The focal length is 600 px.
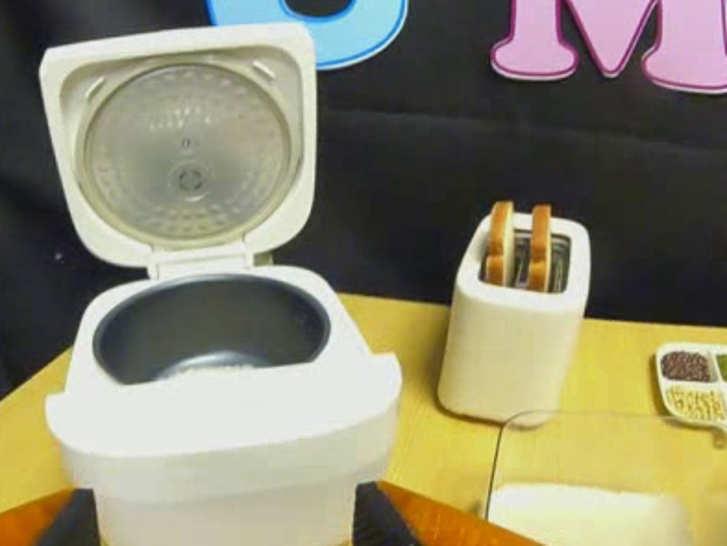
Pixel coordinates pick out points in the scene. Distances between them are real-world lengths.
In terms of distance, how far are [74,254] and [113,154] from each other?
1.699 feet

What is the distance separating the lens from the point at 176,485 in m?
0.307

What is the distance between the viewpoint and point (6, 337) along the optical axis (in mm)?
927

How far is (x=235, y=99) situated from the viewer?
47.6cm

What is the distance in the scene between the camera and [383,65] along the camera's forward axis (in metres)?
0.725

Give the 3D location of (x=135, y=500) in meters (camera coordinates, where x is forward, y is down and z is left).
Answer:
(0.309, 0.157, 0.126)

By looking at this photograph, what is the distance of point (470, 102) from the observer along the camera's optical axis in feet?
2.380

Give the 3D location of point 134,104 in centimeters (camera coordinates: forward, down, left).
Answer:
(45.4, -16.3, 19.0)

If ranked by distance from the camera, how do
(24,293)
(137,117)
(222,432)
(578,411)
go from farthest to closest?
(24,293) > (578,411) > (137,117) > (222,432)

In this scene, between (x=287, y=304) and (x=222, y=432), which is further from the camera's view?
(x=287, y=304)

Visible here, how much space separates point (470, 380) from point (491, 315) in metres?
0.086

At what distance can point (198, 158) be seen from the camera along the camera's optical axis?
50.6cm

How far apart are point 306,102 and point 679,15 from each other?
1.712 feet

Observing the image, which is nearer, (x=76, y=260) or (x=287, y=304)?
(x=287, y=304)

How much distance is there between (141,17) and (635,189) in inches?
29.26

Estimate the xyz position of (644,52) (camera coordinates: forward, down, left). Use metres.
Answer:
(0.652, -0.299, -0.379)

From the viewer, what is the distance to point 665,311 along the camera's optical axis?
776 millimetres

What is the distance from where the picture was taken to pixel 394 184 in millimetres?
785

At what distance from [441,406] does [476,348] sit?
10.7 cm

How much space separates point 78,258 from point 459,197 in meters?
0.635

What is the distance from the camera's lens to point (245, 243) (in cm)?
56.8

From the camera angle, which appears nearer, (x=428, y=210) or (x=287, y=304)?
(x=287, y=304)

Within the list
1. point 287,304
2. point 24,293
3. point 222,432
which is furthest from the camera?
point 24,293
